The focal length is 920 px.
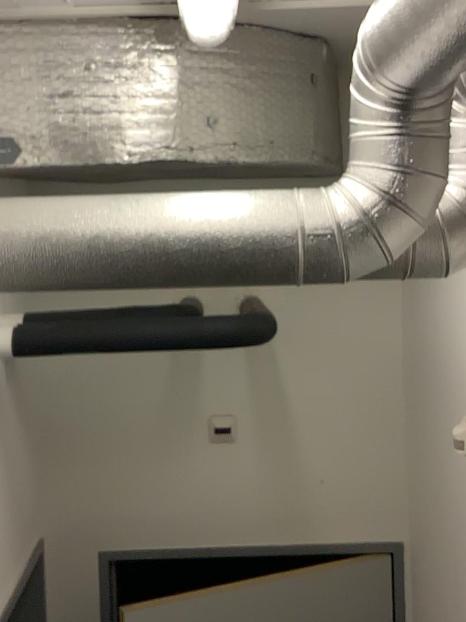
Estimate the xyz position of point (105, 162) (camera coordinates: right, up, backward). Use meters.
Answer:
(-0.30, 0.34, -2.10)

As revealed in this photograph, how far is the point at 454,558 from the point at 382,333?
80cm

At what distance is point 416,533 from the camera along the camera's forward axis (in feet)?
9.63

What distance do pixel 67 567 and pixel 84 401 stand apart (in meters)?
0.55

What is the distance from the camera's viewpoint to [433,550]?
2751 millimetres

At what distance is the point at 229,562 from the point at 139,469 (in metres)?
0.41

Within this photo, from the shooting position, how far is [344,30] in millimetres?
2300

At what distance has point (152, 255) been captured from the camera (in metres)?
1.33

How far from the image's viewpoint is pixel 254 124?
7.37ft

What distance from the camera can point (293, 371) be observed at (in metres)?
3.00

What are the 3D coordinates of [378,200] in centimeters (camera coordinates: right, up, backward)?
(21, 16, -132)

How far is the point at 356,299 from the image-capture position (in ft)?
9.73

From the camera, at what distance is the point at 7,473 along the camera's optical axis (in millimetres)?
2582

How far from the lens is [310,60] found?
2.35m

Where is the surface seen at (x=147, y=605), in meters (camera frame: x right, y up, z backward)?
(-0.25, -0.85, -2.70)
